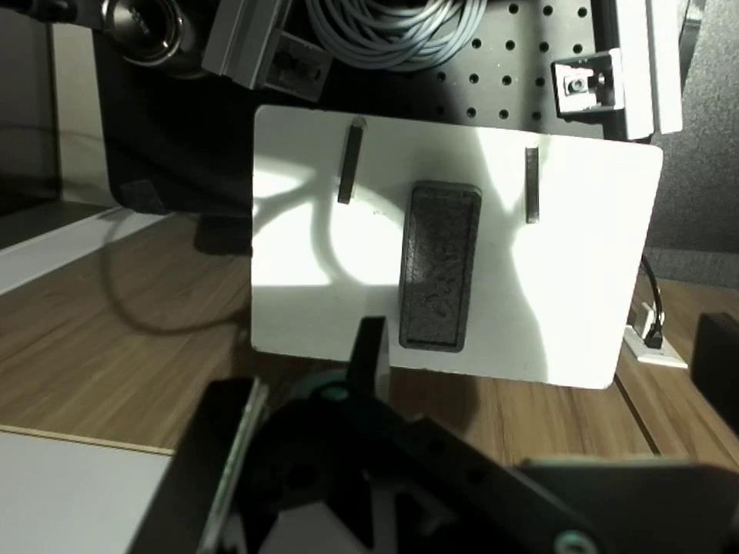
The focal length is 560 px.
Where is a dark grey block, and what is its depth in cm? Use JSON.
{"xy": [439, 268], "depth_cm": 43.0}
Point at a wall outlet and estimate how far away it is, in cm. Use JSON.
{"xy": [656, 356], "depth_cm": 96.3}
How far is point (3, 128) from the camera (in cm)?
133.2
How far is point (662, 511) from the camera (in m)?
0.085
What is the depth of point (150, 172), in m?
0.485
